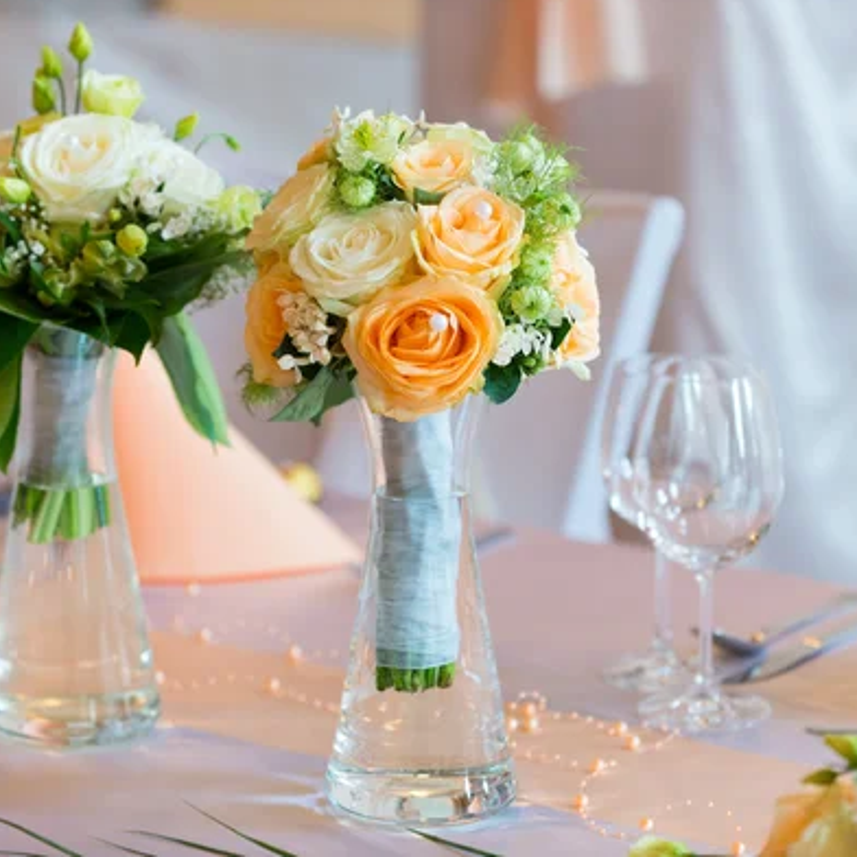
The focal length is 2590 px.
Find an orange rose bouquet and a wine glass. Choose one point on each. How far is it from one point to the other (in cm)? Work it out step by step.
Orange rose bouquet: pixel (416, 331), depth ≈ 137.5 cm
Wine glass: pixel (707, 506), depth ≈ 162.2 cm
Gap across the image ≈ 20.5 cm
Depth gap = 162.2 - 137.5 = 24.7 cm
Straight-line distance = √(gap across the image² + depth gap²) = √(20.5² + 24.7²) = 32.1 cm
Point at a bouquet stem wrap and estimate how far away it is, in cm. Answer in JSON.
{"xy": [416, 554], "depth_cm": 147.1}
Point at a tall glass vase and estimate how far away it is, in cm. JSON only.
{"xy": [420, 643], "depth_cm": 146.6}
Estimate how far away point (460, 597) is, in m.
1.47
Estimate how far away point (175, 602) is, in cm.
190.2
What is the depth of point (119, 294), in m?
1.55
